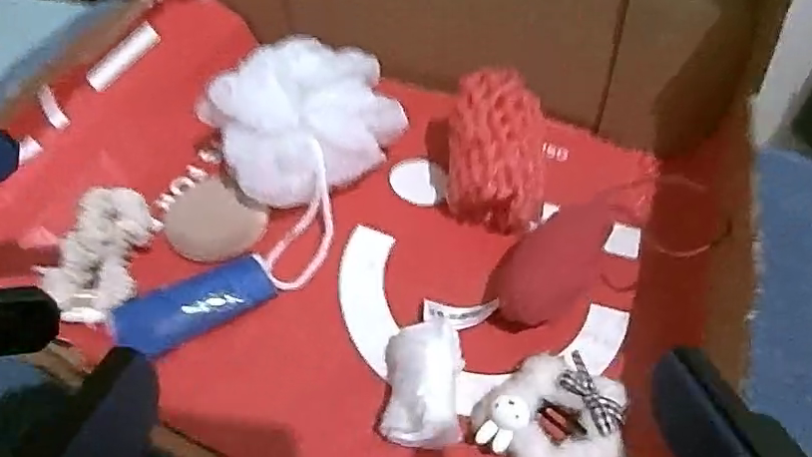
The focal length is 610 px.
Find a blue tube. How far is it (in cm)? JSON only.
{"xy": [160, 320], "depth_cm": 24.1}
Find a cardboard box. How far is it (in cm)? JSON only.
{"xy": [641, 32], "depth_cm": 29.4}
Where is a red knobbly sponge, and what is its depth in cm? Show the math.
Location: (498, 122)
Edge pixels: (495, 69), (495, 230)
Size in the image = 230 - 69 = 161 px
Physical size ≈ 7.9 cm
Distance = focal length * physical size / size in the image = 610 * 7.9 / 161 = 29.9 cm
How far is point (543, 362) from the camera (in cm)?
23.4
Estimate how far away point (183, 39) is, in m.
0.371
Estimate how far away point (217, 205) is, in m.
0.293
